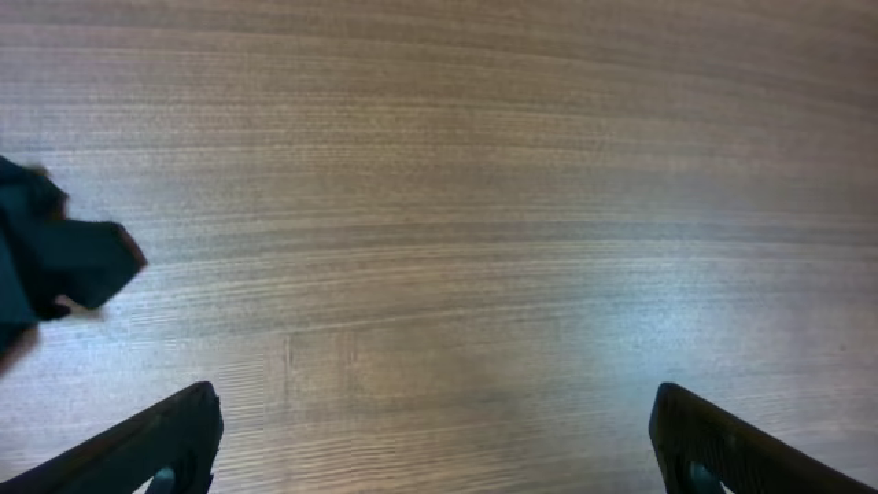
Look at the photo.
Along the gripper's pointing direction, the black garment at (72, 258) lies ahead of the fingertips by 12.5 cm.
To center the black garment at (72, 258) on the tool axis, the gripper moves 18.4 cm to the left and 3.0 cm down.
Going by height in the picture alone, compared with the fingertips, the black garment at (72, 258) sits higher.
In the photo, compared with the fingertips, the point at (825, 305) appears higher.
